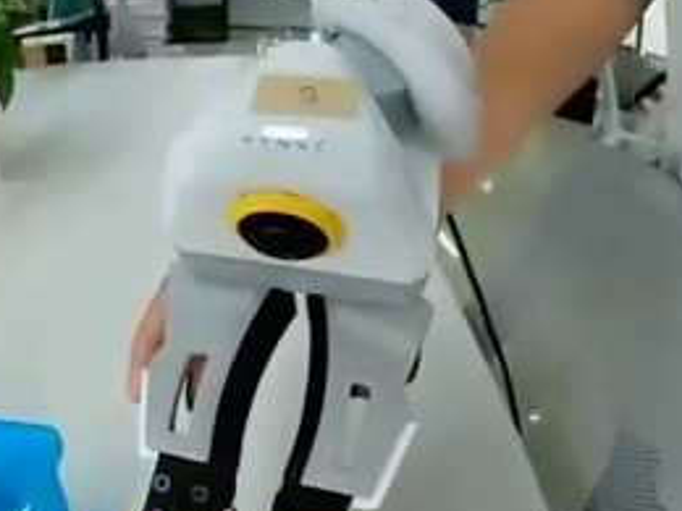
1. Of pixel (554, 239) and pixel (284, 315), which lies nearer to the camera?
Pixel (284, 315)
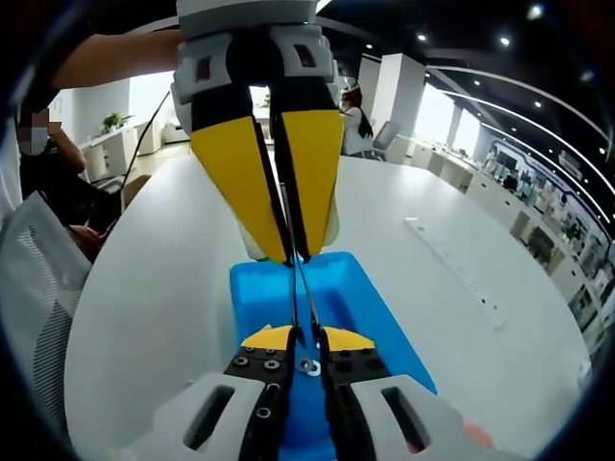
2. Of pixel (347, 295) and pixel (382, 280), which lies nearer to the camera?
Pixel (347, 295)
